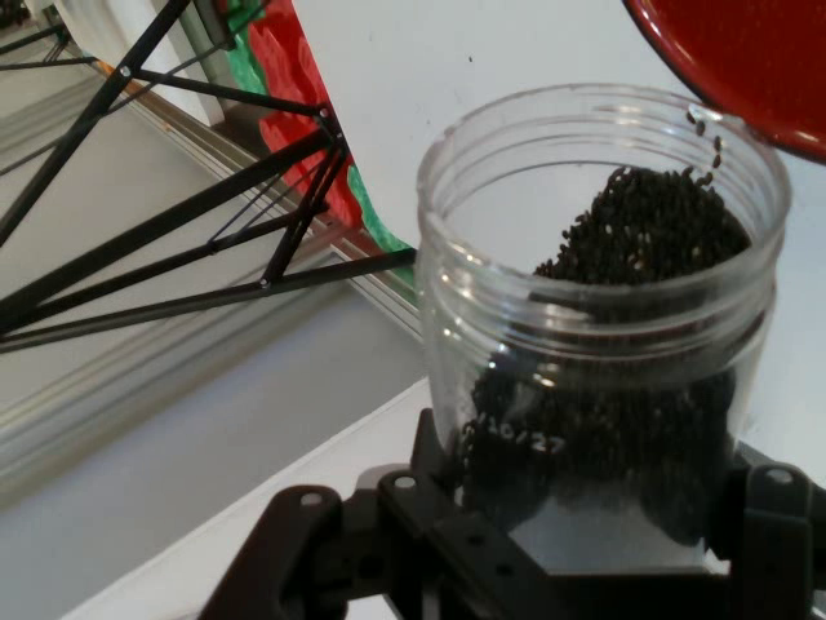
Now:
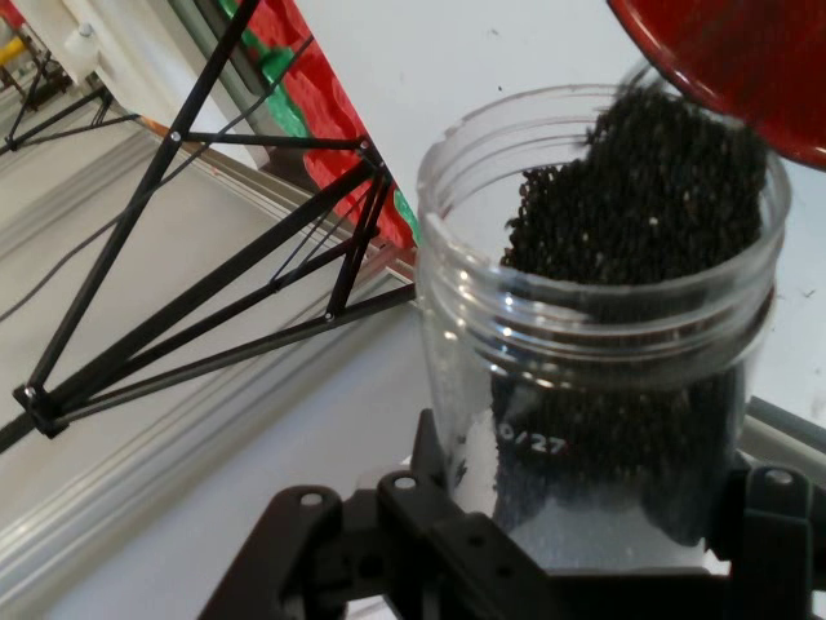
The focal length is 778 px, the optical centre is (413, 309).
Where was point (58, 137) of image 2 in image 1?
[9, 69]
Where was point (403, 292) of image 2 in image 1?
[344, 268]
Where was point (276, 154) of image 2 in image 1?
[232, 116]
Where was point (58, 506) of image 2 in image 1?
out of view
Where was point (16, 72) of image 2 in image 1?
out of view
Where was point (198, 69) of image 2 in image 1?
[159, 7]
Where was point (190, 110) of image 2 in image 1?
[144, 47]
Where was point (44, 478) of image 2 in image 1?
out of view
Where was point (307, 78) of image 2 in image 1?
[274, 35]
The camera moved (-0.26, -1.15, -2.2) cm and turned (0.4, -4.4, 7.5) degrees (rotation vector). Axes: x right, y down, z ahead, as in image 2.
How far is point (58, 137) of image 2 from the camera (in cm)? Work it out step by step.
In image 1: (9, 69)
Lens distortion: small
Corrected for the turn = (9, 69) rotated by (-0.4, 4.4, -7.5) degrees = (57, 132)
Parallax in y = 132 - 137 = -5 px, too small to triangulate
Depth: about 295.2 cm
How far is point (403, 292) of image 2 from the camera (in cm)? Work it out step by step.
In image 1: (344, 268)
Lens distortion: small
Corrected for the turn = (344, 268) rotated by (-0.4, 4.4, -7.5) degrees = (399, 279)
Parallax in y = 279 - 292 = -13 px
Pixels from centre = 279 - 309 = -30 px
Depth = (focal length * move down - pixels from centre * move ahead) / parallax = (778 * (-1.15) - (-30) * (-2.2)) / (-13) = (-894.7 - 66) / (-13) = -960.7 / (-13) = 73.9 cm
